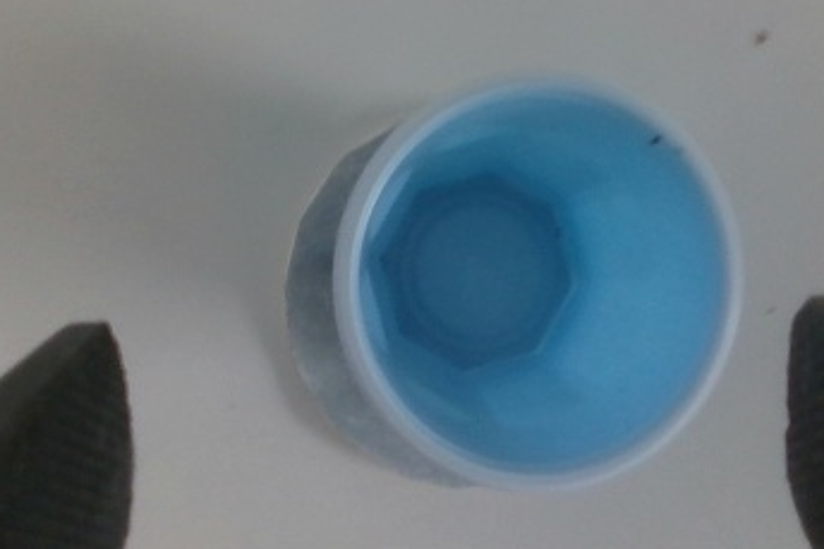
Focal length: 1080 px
The cup lies to the gripper's right.
Moving straight along its axis, the tool tip reaches the level of the cup after 5 inches.
